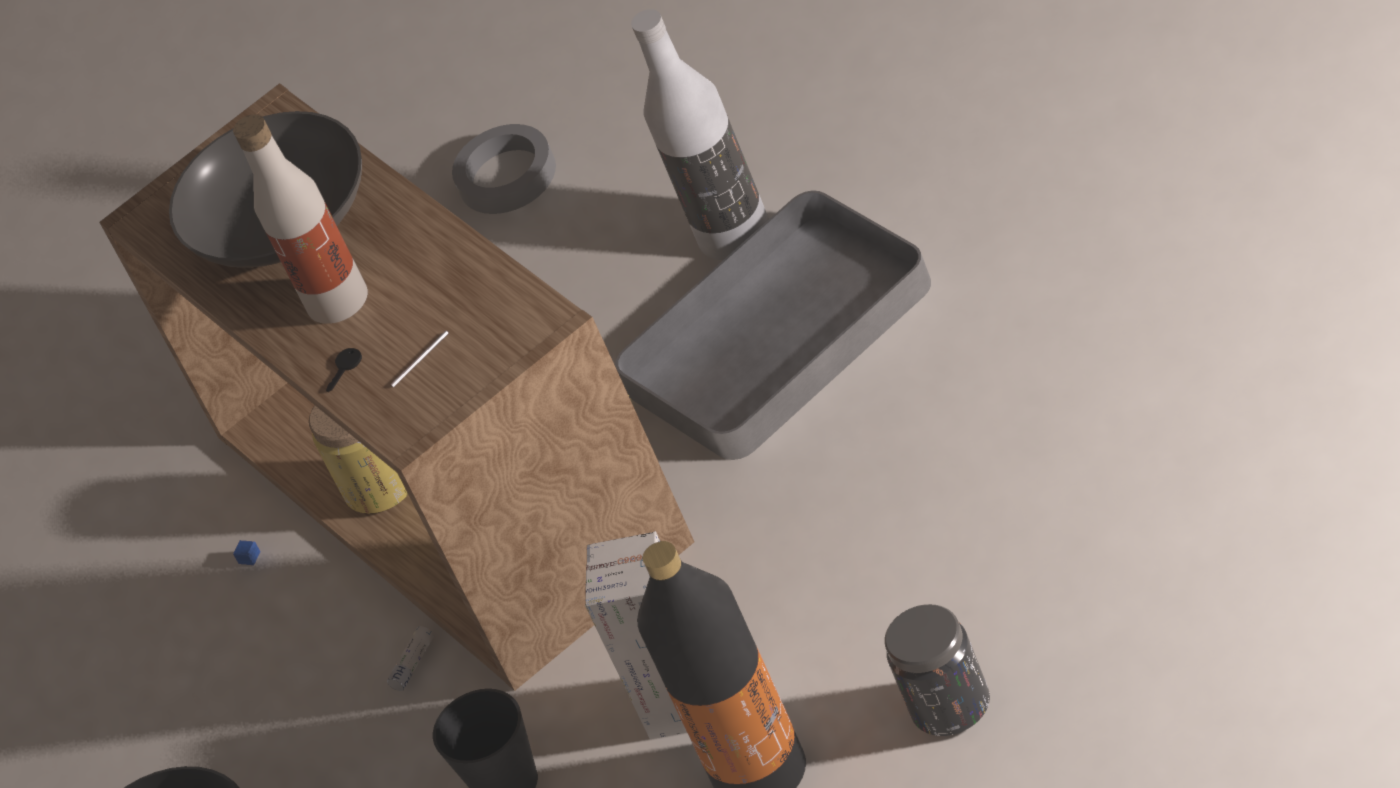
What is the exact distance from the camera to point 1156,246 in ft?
14.902

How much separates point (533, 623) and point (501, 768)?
0.175m

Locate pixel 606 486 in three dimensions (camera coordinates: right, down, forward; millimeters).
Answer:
(-87, 86, 4349)

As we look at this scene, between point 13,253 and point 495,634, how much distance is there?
94.7 cm

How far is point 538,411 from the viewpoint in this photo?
4.248 metres

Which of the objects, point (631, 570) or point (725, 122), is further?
point (725, 122)

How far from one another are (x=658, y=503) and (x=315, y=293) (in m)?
0.383

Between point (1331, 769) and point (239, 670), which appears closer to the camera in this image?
point (1331, 769)

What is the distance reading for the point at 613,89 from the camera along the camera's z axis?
4.922m

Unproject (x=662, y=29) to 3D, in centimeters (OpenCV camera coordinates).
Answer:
(-3.6, -35.0, 451.5)

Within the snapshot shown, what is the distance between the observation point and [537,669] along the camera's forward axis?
440.6cm

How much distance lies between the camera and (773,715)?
4.163m

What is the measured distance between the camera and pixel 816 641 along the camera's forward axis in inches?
170.59

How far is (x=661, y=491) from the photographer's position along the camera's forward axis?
4.399 meters

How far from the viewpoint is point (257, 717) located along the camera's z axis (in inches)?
176.13

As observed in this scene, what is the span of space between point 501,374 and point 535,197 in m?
0.651
